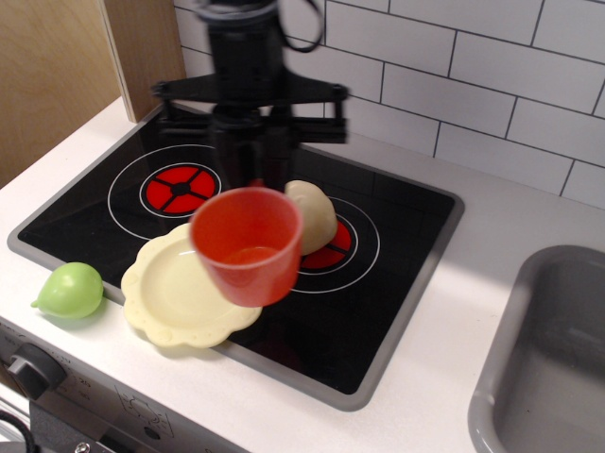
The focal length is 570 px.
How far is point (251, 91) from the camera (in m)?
0.29
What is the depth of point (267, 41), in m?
0.27
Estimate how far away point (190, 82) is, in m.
0.31
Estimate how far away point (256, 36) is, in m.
0.27
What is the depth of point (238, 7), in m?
0.26
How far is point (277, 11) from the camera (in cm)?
26.6
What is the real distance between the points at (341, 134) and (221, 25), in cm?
8.5
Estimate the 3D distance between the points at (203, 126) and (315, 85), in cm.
6.5
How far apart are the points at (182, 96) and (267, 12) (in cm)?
6.7
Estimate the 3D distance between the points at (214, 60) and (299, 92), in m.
0.05
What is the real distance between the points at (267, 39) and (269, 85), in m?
0.02
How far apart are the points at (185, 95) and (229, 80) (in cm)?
2.7
